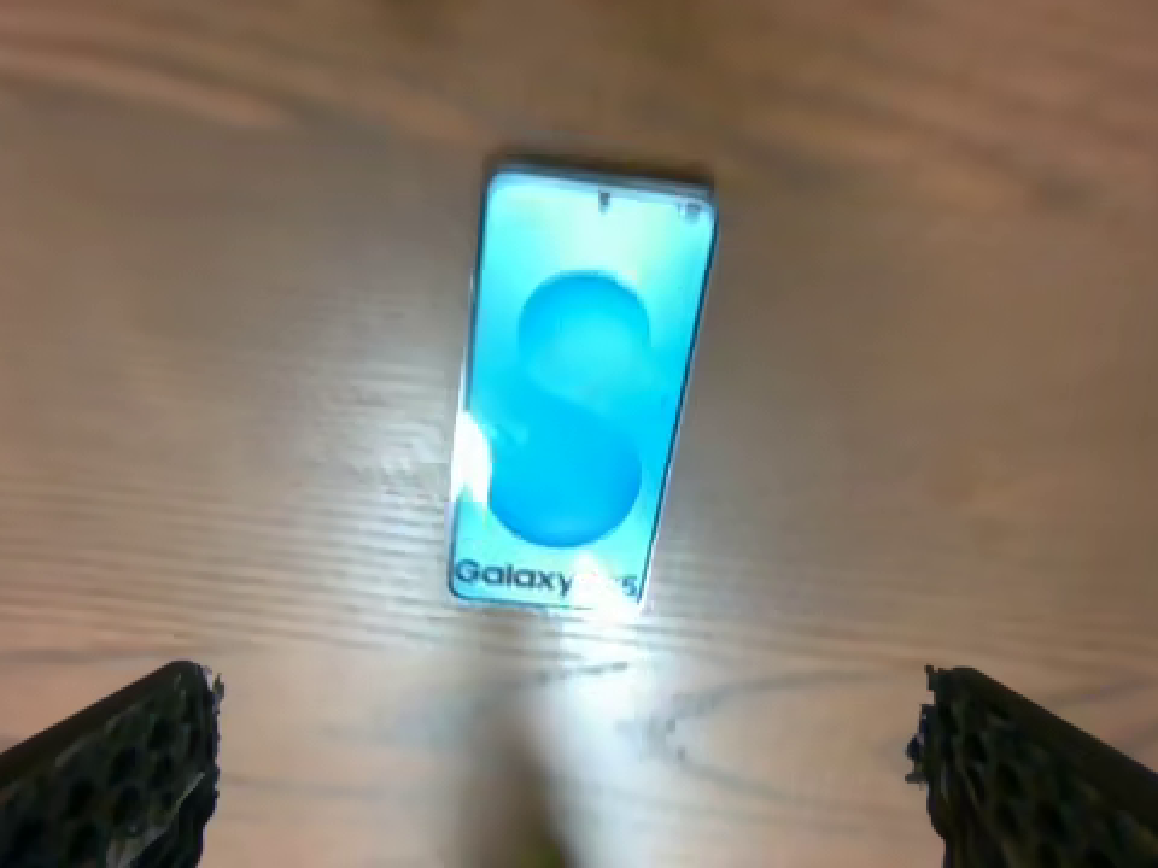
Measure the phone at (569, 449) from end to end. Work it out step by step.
True size ~ 14.4 cm
Edge pixels: (549, 606), (606, 171)
Size in pixels = sqrt((606 - 549)**2 + (606 - 171)**2) = 439 px
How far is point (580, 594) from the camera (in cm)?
27.2
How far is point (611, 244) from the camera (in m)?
0.23
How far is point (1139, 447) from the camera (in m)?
0.28
